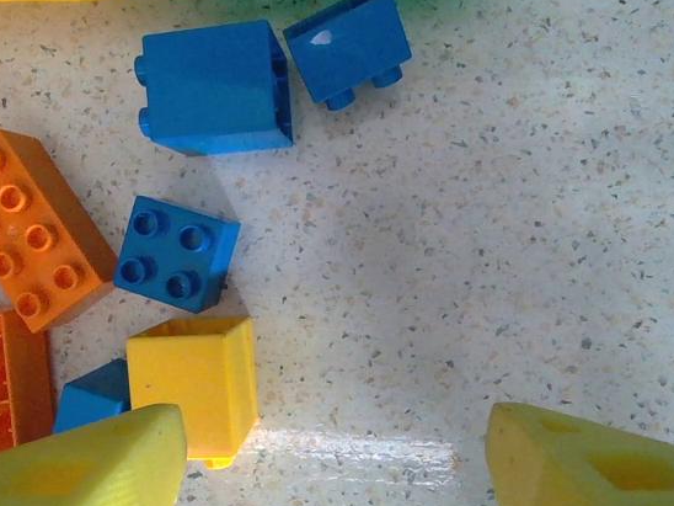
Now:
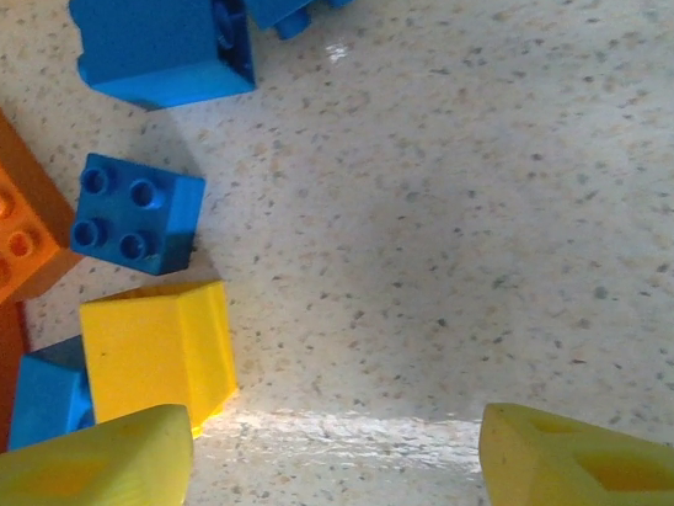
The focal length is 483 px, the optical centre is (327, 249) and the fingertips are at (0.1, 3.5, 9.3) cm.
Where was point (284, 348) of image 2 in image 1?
[305, 381]
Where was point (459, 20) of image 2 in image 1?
[478, 101]
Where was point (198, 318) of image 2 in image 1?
[236, 354]
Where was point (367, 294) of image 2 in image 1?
[384, 336]
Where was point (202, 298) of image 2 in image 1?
[239, 335]
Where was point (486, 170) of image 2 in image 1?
[494, 232]
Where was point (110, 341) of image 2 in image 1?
[155, 375]
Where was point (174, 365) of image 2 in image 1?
[215, 398]
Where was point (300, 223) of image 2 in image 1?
[327, 268]
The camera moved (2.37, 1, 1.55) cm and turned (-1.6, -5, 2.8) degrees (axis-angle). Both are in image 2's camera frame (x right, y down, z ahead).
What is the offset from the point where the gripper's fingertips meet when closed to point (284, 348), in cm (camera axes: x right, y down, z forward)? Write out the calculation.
Match in image 1: (305, 381)
Lens distortion: small
Corrected for the turn = (305, 381) rotated by (1.6, 5, -2.8) degrees = (353, 367)
Disparity in x = 353 - 284 = 69 px
Pixels from centre = 353 - 327 = 26 px
Depth = (focal length × move right - pixels from centre × move ahead) / disparity = (483 × 2.37 - 26 × 1.55) / 69 = (1144.71 - 40.3) / 69 = 1104.41 / 69 = 16.0 cm
Right of the camera = (x - centre x) × depth / focal length = (284 - 327) × 16.0 / 483 = -1.4 cm
Down from the camera = (y - centre y) × depth / focal length = (348 - 249) × 16.0 / 483 = 3.3 cm
Offset = (right, down, depth) - fingertips = (-1.4, 3.3, 16.0) - (0.1, 3.5, 9.3) = (-1.5, -0.2, 6.7) cm
Between the fingers? no
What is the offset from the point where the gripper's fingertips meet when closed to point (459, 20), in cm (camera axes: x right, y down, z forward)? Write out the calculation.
Match in image 1: (478, 101)
Lens distortion: small
Corrected for the turn = (478, 101) rotated by (1.6, 5, -2.8) degrees = (519, 73)
Disparity in x = 519 - 459 = 60 px
Pixels from centre = 519 - 327 = 192 px
Depth = (focal length × move right - pixels from centre × move ahead) / disparity = (483 × 2.37 - 192 × 1.55) / 60 = (1144.71 - 297.6) / 60 = 847.11 / 60 = 14.1 cm
Right of the camera = (x - centre x) × depth / focal length = (459 - 327) × 14.1 / 483 = 3.9 cm
Down from the camera = (y - centre y) × depth / focal length = (20 - 249) × 14.1 / 483 = -6.7 cm
Offset = (right, down, depth) - fingertips = (3.9, -6.7, 14.1) - (0.1, 3.5, 9.3) = (3.8, -10.2, 4.8) cm
Between the fingers? no
